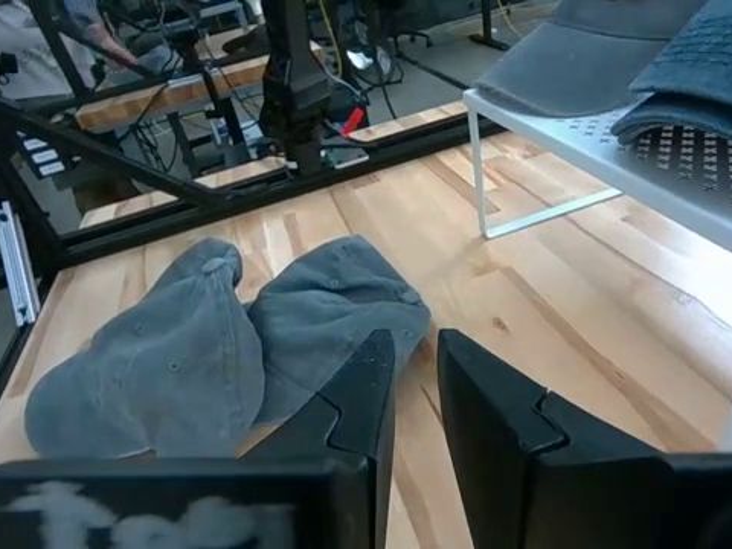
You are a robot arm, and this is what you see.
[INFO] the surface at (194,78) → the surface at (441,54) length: 110 inches
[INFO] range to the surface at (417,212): 23 inches
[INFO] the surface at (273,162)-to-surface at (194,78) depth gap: 29 inches
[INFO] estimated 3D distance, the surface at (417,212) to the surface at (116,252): 16 inches
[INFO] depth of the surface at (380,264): 19 inches
